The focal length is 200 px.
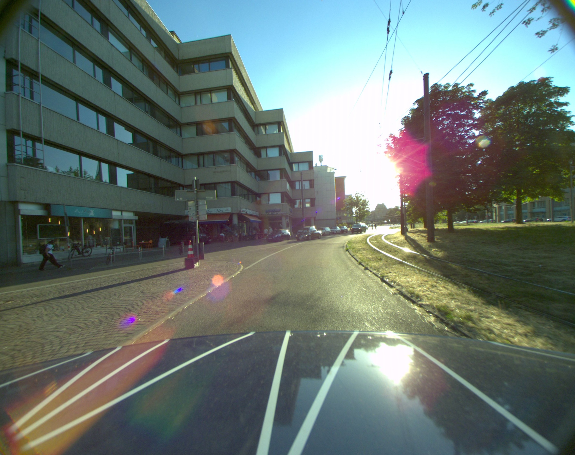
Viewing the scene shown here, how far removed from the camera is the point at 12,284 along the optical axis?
336 inches

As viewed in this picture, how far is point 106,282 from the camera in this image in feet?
24.5

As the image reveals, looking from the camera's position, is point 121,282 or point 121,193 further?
point 121,193

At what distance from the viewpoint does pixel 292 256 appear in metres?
11.6

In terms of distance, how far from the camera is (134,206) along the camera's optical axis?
1815 centimetres

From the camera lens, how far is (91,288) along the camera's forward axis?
21.5 feet

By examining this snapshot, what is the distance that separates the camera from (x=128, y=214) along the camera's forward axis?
17.9 metres

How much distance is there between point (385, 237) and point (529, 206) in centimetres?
8594

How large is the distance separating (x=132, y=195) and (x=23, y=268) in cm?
847

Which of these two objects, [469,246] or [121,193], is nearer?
[469,246]

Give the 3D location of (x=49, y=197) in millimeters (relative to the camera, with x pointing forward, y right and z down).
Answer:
(12344, -14615, -1953)

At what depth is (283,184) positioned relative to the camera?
33423mm

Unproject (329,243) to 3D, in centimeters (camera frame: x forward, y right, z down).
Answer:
(1911, 389, 131)

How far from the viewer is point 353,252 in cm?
1215

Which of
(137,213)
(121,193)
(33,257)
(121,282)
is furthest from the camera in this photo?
(137,213)

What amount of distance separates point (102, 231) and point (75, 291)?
16.2 metres

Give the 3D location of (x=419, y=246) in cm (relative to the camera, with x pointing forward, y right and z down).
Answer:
(1307, 847, 109)

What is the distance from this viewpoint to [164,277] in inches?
300

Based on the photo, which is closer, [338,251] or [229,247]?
[338,251]

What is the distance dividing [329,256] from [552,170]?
26163 mm

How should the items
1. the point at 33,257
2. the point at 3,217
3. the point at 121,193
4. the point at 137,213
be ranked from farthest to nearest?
the point at 137,213 → the point at 121,193 → the point at 33,257 → the point at 3,217

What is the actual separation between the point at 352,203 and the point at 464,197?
5973cm

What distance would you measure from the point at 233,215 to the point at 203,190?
776 centimetres
